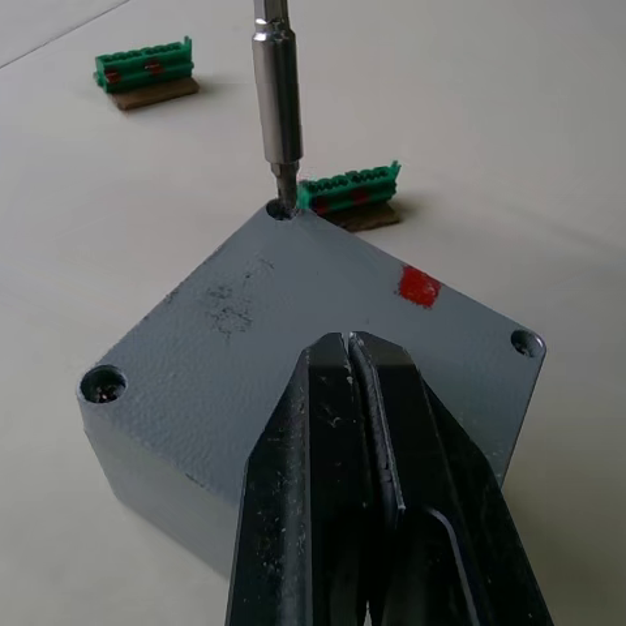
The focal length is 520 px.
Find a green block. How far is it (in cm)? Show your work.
Position in the image: (129, 71)
Endpoints: (94, 77), (191, 56)
Size in pixels = √((191 − 94)² + (77 − 56)²) = 99 px
Real size ≈ 4.6 cm
Distance = focal length × real size / size in pixels = 520 × 4.6 / 99 = 24.2 cm
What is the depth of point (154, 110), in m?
0.23
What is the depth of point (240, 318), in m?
0.11
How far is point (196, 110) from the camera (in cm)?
24.1
